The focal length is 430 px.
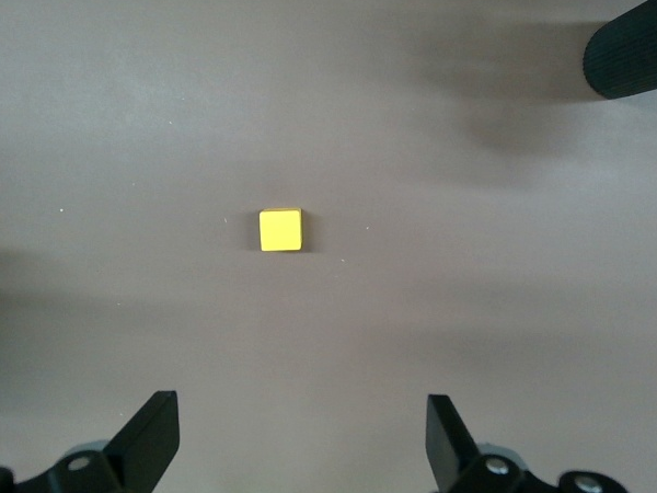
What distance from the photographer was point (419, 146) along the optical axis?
1.834ft

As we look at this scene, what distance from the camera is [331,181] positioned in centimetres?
56.7

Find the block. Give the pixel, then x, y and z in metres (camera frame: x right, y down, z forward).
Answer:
(280, 229), at (-0.059, -0.021, 0.529)

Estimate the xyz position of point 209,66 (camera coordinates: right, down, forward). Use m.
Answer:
(-0.151, -0.230, 0.542)

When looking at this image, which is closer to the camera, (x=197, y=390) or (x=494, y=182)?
(x=494, y=182)

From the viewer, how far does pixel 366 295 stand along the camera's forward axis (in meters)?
0.594

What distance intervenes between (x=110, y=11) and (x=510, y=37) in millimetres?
507

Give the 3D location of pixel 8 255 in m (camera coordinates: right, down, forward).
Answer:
(-0.442, 0.013, 0.586)

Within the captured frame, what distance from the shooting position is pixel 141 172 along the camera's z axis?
56.6 cm

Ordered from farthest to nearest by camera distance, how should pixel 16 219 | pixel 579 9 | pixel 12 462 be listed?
1. pixel 12 462
2. pixel 16 219
3. pixel 579 9

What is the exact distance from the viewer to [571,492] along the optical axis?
9.3cm

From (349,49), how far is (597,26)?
0.317 meters

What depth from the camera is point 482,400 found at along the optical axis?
622mm

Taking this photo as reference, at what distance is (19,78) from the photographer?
1.790ft

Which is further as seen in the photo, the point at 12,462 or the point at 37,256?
the point at 12,462

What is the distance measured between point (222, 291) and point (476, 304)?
0.358 metres

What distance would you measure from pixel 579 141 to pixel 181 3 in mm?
545

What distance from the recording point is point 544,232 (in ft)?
1.897
